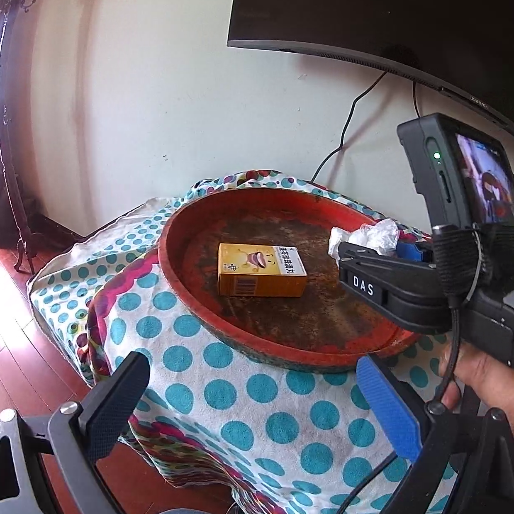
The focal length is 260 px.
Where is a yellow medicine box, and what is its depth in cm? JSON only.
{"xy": [248, 269], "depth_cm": 24.4}
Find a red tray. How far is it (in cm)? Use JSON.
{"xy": [322, 331], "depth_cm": 23.6}
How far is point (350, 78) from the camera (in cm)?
37.4
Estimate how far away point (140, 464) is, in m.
0.53
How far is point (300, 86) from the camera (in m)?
0.43
